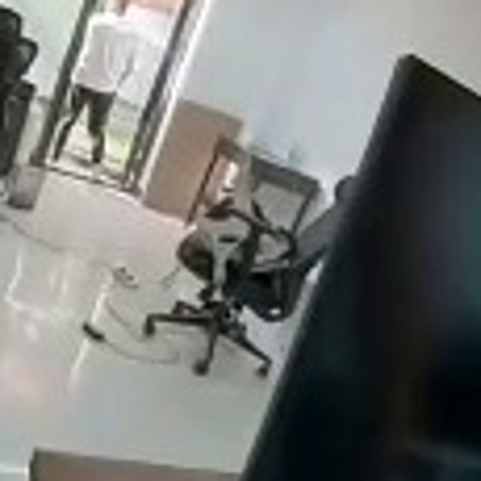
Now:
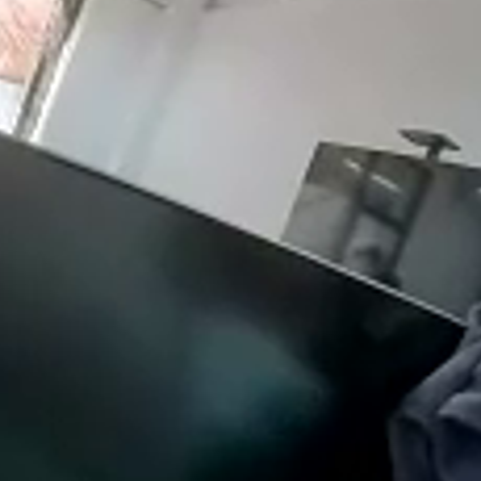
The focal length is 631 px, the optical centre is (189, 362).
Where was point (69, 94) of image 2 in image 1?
[218, 22]
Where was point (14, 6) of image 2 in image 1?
out of view
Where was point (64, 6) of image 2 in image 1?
out of view
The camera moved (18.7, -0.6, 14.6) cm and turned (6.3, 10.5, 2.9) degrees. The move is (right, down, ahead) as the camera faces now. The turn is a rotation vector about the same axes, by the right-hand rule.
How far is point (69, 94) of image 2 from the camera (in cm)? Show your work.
Same point in image 1: (218, 22)
Lens distortion: too large to triangulate
Depth by eye: about 471.4 cm
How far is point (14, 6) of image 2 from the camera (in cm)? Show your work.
Same point in image 1: out of view, so can't triangulate
Depth by eye: about 452.0 cm
